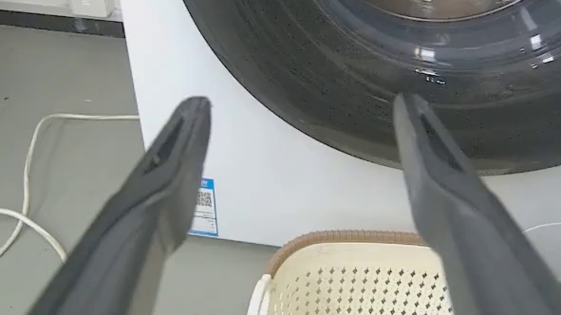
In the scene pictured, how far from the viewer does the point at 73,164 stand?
811 mm

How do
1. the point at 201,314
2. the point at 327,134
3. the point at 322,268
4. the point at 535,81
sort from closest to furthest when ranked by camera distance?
the point at 535,81
the point at 327,134
the point at 322,268
the point at 201,314

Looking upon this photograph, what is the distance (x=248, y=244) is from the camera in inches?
26.94

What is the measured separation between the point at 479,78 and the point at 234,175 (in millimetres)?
298

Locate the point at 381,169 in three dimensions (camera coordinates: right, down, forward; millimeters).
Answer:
(112, 13, 520)

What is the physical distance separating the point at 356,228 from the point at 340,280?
0.073m

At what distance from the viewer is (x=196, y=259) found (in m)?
0.670

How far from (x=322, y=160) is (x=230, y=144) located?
0.106 metres

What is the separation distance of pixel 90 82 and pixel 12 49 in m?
0.264

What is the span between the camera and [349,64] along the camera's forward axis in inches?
16.54

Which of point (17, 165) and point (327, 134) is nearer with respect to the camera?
point (327, 134)

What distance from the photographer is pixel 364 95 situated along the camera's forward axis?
426 mm

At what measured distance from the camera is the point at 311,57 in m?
0.416

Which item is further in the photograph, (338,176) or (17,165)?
(17,165)

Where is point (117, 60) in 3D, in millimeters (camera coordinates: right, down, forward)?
(-370, -221, 1055)

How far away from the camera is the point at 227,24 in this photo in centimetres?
40.0

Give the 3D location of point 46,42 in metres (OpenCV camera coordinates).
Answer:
(-0.564, -0.278, 1.119)

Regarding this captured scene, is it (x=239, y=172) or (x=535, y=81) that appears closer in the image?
(x=535, y=81)

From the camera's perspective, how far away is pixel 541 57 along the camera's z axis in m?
0.393

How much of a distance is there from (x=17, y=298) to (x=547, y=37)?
2.241 ft

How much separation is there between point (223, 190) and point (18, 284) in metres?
0.302

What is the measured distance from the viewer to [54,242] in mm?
688

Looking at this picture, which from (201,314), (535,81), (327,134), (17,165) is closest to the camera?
(535,81)
